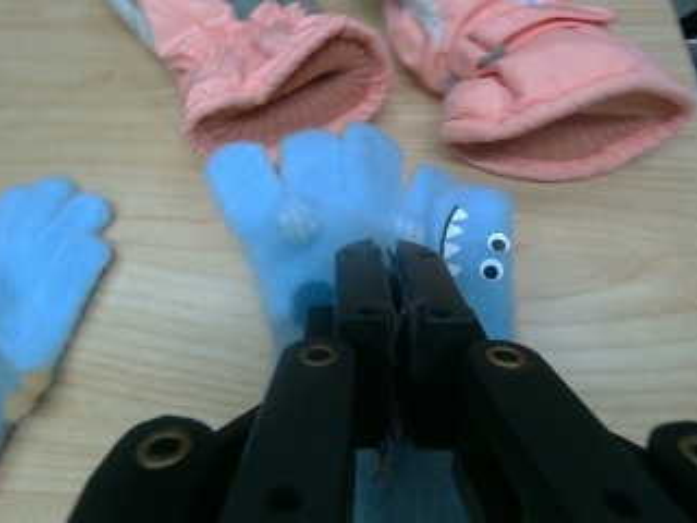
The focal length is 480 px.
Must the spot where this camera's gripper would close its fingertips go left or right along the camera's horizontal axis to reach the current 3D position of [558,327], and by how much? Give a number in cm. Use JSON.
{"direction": "right", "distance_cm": 7.4}

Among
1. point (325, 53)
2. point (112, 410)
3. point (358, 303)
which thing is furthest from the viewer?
point (325, 53)

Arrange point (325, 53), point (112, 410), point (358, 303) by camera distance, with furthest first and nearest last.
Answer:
point (325, 53), point (112, 410), point (358, 303)

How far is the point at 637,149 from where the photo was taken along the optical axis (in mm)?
210

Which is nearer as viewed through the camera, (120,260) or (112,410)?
(112,410)

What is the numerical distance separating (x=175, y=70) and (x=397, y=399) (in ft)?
0.697

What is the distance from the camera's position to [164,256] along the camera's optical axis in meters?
0.206

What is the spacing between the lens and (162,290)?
7.78 inches

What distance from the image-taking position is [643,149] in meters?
0.209

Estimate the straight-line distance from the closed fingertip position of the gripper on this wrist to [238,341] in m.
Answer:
0.091

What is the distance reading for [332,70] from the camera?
0.699 feet

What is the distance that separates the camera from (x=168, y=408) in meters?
0.173

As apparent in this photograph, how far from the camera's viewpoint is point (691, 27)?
3.459ft

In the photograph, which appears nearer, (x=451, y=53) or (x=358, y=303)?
(x=358, y=303)

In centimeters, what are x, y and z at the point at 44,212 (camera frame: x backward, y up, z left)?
(-21.0, 2.2, 13.8)

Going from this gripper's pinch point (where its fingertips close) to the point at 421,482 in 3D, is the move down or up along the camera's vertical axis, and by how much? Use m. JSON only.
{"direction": "down", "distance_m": 0.029}

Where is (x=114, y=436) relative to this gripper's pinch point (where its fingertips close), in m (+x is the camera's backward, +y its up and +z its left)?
(-0.057, -0.057, 0.091)

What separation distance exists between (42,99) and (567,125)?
0.277 m

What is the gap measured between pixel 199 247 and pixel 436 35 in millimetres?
146

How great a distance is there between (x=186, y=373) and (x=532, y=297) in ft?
0.452

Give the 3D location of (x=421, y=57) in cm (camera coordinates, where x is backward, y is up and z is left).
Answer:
(-23.0, 9.9, -3.5)

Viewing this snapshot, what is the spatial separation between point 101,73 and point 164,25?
0.070m

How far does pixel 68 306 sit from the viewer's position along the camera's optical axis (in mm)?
188

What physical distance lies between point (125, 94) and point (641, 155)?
26.7 centimetres

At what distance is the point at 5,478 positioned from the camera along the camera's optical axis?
16.4cm

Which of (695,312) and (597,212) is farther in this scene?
(597,212)

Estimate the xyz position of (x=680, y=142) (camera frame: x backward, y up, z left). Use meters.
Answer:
(-0.223, 0.056, -0.155)
